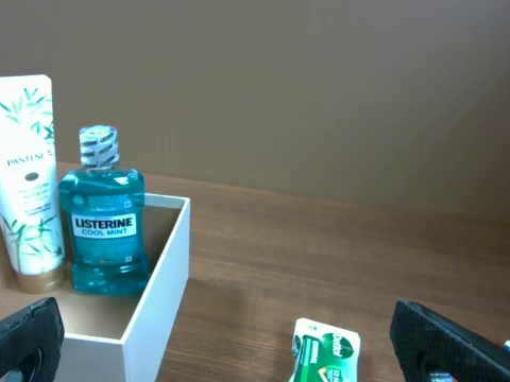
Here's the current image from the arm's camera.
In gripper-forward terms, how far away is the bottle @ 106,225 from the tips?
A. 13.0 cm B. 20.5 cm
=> B
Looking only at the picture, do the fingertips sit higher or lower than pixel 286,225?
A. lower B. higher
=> A
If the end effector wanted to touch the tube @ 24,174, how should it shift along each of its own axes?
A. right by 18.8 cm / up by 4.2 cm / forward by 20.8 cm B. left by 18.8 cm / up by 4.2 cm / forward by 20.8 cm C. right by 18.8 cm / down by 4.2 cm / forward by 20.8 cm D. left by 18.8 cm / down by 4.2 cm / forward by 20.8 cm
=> D
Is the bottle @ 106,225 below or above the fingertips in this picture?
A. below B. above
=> B
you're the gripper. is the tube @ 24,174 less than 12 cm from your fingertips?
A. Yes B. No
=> B
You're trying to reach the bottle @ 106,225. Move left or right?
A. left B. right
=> A
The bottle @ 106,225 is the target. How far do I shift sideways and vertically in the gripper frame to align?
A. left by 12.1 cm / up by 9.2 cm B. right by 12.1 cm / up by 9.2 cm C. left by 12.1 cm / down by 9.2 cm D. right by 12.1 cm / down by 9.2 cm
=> C
